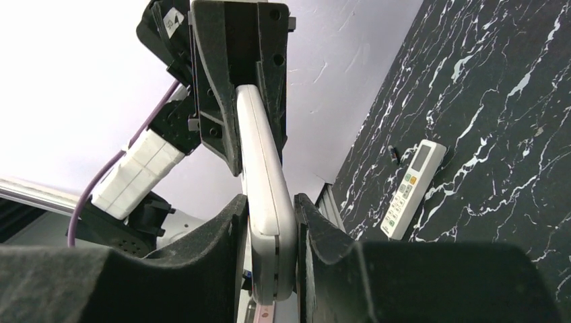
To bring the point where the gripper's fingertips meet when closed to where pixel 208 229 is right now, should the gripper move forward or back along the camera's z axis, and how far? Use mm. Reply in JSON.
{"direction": "back", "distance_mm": 54}

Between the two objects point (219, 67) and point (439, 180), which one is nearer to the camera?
point (219, 67)

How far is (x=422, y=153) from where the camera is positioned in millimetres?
414

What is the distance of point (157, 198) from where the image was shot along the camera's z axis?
0.483 metres

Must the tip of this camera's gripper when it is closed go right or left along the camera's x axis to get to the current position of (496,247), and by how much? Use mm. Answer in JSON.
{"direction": "right", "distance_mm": 33}

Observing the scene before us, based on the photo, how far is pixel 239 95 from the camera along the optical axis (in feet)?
0.610

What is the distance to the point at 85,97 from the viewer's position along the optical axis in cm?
70.9

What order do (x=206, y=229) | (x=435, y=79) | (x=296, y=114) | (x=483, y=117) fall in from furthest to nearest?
(x=296, y=114)
(x=435, y=79)
(x=483, y=117)
(x=206, y=229)

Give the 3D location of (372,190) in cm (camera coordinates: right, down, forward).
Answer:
(16.6, 4.9, 56.2)

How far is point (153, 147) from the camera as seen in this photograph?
0.346m

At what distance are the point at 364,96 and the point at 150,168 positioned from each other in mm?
536

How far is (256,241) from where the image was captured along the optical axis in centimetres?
10.7

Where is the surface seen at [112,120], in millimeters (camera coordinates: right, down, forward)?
(-439, -112, 732)

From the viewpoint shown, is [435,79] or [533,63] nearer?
[533,63]

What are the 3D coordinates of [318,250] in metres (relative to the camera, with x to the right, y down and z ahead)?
(0.008, 0.022, 0.074)

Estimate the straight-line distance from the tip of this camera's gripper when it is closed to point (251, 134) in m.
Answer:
0.035

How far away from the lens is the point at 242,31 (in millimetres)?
211

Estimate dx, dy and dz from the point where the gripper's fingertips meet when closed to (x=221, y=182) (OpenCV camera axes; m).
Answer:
(-0.170, 0.031, 0.655)

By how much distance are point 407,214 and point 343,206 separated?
0.258 meters

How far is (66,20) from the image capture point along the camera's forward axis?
2.108 feet

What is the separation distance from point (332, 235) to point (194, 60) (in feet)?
0.565

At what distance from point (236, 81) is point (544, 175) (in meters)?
0.283

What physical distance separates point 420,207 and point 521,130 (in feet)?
0.514

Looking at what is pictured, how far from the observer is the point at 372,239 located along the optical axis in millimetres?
498

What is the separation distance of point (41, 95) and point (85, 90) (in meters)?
0.109

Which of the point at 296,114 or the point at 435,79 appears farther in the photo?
the point at 296,114

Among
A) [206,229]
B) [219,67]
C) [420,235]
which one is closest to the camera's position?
[206,229]
